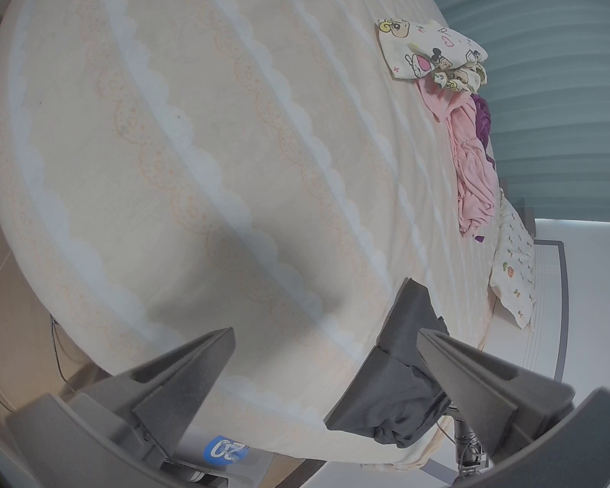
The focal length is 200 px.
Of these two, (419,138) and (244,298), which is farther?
(419,138)

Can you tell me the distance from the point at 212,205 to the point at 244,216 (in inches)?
0.77

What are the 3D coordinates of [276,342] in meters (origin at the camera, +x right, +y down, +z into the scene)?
(-0.021, 0.069, 0.131)

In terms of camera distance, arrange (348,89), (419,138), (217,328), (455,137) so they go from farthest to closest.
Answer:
(455,137) > (419,138) > (348,89) > (217,328)

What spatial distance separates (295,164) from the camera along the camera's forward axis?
13.1 cm

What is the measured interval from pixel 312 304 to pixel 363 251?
2.66 inches

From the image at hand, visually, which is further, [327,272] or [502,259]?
[502,259]

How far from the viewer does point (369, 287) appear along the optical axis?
18.5cm

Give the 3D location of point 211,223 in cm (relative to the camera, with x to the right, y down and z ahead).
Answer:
(-5.2, -1.1, 10.5)

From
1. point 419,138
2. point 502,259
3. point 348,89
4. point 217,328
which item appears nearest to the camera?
point 217,328

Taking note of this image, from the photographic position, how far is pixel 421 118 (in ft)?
0.761

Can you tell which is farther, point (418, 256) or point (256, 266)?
point (418, 256)

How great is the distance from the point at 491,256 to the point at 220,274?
38.54 inches

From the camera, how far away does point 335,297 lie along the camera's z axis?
0.161 m

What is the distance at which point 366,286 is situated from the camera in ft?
0.599

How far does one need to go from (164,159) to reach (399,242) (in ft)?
0.718

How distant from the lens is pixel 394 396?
0.624 feet

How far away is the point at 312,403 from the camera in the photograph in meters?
0.153

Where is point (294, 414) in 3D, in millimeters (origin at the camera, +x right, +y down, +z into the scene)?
(-12, 149, 143)

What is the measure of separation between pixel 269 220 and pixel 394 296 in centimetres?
17.0

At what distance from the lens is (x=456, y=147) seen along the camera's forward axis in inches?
12.09

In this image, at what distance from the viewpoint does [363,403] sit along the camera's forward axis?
172 mm

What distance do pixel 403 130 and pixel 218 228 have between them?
22.9 cm
